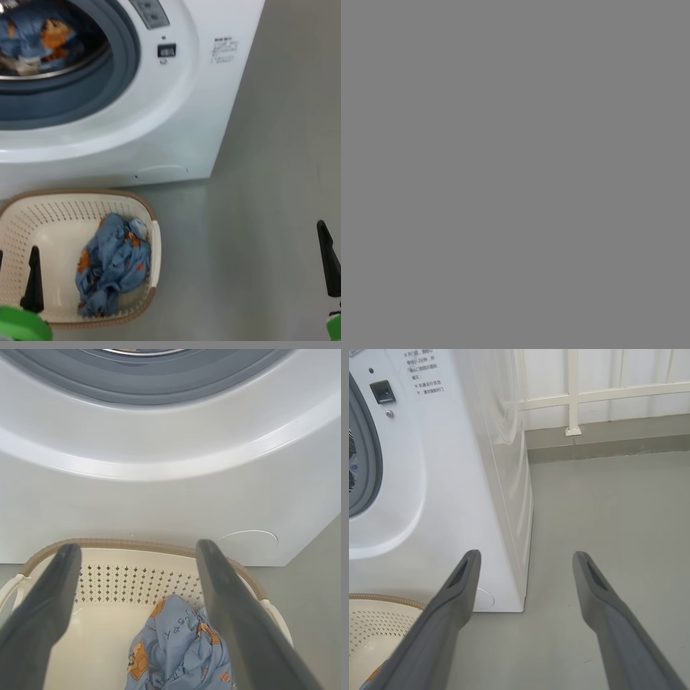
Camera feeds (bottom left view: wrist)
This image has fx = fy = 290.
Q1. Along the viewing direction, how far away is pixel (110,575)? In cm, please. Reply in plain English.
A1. Pixel (110,575) lies at roughly 40.0 centimetres from the camera.

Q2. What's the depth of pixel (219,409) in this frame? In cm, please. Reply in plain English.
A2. Seen from the camera, pixel (219,409) lies at a depth of 26.7 centimetres.

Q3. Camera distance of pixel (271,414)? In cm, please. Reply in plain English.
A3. The distance from the camera to pixel (271,414) comes out to 27.6 centimetres.

